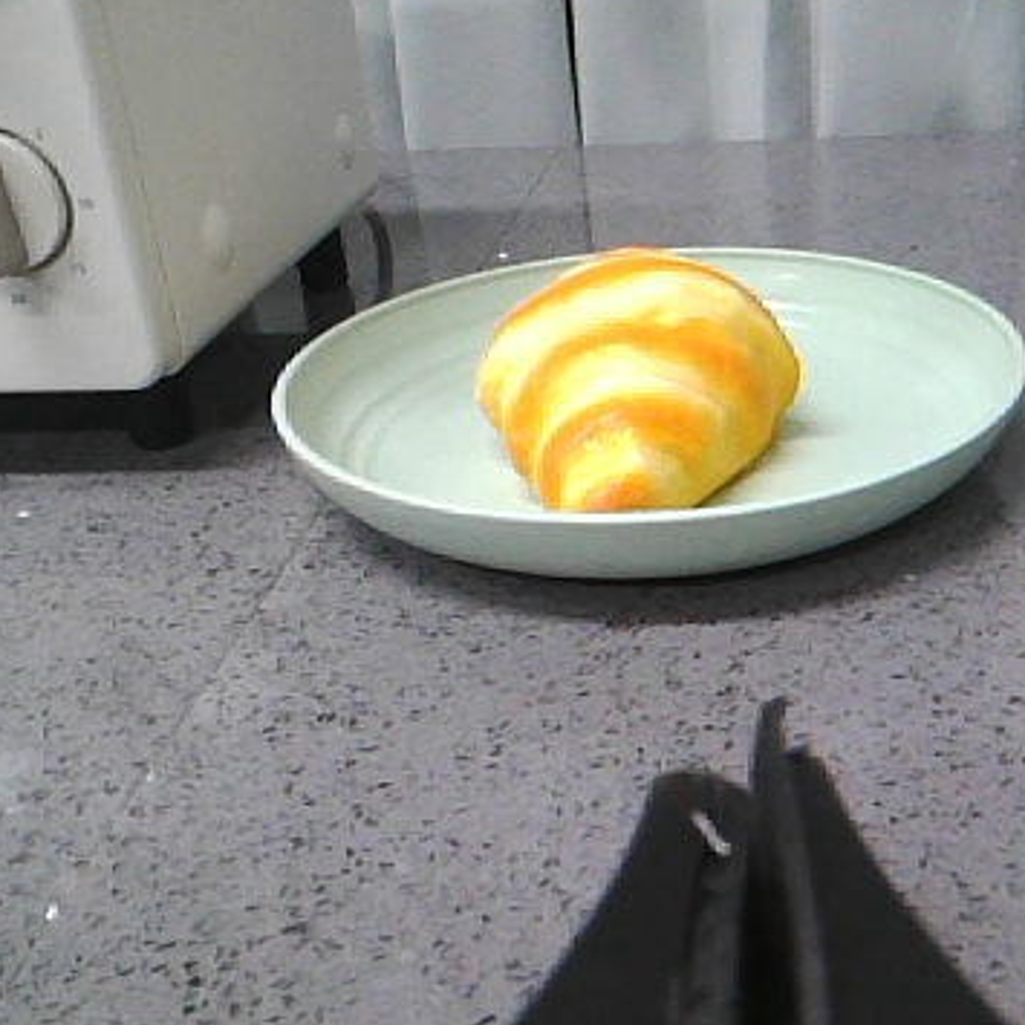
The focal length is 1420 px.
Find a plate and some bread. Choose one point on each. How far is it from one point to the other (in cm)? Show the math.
Plate: at (916, 408), depth: about 39.3 cm
Bread: at (636, 376), depth: about 33.8 cm
Difference across the image: about 7.5 cm
Depth difference = 39.3 - 33.8 = 5.5 cm
Total distance = sqrt(difference across the image^2 + depth difference^2) = sqrt(7.5^2 + 5.5^2) = 9.3 cm
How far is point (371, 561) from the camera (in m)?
0.34
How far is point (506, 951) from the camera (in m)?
0.22
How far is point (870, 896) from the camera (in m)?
0.09
